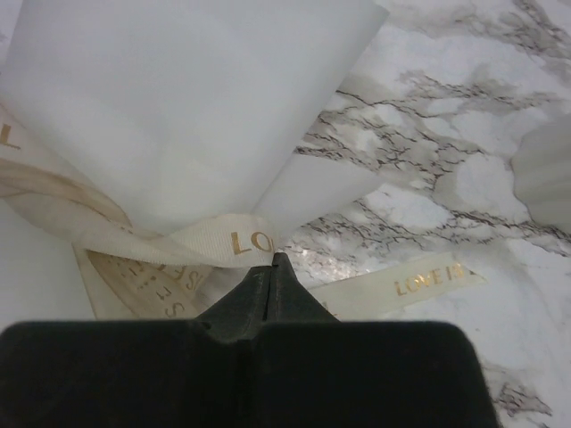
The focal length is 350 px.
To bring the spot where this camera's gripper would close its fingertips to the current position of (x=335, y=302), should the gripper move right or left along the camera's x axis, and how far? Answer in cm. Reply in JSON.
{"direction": "right", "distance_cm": 3.5}

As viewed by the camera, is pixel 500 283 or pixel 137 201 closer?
pixel 137 201

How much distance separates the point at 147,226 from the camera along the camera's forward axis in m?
0.157

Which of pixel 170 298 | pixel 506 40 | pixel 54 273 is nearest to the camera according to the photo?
pixel 54 273

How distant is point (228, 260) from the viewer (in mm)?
140

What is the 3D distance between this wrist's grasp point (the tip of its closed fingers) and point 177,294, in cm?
5.3

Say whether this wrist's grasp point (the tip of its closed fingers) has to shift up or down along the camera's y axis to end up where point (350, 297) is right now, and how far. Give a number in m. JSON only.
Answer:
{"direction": "down", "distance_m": 0.032}

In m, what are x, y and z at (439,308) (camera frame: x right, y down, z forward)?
(0.099, 0.060, 0.228)

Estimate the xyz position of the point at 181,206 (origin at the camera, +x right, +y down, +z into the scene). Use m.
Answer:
(-0.049, -0.004, 0.162)

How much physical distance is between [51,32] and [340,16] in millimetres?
141

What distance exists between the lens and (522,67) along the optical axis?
26.6 cm

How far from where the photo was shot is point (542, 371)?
0.234 metres

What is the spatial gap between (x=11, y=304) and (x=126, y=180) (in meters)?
0.065

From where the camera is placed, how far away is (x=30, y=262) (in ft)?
0.460

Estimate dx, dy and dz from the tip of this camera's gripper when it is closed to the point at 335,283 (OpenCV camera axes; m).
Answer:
(0.036, 0.023, 0.071)

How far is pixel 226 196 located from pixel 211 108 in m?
0.043

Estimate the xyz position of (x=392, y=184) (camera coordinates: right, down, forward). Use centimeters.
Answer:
(7.0, -2.1, 23.5)

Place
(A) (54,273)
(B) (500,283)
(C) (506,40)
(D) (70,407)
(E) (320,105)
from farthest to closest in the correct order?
1. (C) (506,40)
2. (B) (500,283)
3. (E) (320,105)
4. (A) (54,273)
5. (D) (70,407)

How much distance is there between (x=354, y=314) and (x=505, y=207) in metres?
0.134

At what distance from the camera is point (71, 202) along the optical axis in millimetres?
145

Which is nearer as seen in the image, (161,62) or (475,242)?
(161,62)

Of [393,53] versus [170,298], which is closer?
[170,298]

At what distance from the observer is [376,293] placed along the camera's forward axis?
0.223m

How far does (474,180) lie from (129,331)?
0.260 metres

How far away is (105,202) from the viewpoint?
0.150 metres

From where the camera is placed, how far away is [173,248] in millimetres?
144

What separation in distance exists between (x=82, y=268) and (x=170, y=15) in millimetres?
120
